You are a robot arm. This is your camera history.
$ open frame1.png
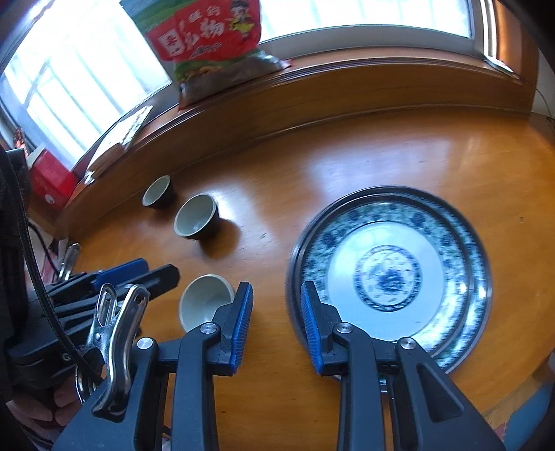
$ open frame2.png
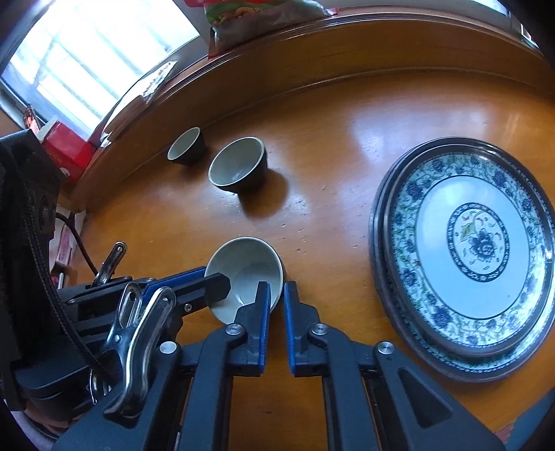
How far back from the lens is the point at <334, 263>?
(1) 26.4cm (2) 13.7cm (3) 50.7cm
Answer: 2
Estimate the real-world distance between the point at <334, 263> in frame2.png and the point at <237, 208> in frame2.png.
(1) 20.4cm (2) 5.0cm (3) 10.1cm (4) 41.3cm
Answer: 3
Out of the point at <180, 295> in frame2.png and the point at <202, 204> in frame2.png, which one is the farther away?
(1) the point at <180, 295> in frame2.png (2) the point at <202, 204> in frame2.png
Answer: 2
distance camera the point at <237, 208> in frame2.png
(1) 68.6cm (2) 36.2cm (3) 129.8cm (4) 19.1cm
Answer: 4
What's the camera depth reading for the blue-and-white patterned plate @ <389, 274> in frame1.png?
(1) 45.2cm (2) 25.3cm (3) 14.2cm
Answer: 3
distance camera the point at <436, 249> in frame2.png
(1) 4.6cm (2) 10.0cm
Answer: 2
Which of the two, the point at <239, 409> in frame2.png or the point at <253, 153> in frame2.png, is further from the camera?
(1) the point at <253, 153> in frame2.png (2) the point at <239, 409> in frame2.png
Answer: 1
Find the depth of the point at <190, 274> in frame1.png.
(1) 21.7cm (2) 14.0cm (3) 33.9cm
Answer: 1
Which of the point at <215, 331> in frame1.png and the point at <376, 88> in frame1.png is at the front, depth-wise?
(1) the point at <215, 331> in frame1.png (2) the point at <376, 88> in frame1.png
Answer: 1
